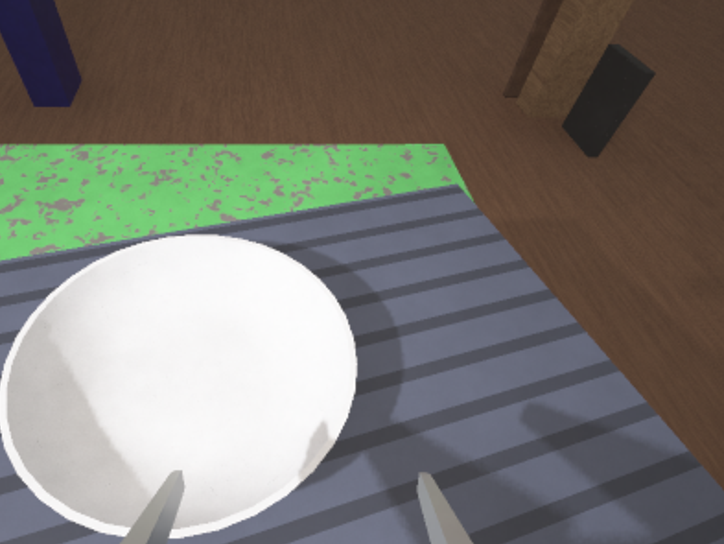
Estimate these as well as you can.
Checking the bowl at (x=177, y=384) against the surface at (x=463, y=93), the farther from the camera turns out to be the surface at (x=463, y=93).
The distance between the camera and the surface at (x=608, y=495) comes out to 20.0 cm.
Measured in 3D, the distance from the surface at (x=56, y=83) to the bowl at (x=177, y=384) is 245.4 cm.
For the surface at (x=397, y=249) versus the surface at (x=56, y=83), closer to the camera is the surface at (x=397, y=249).
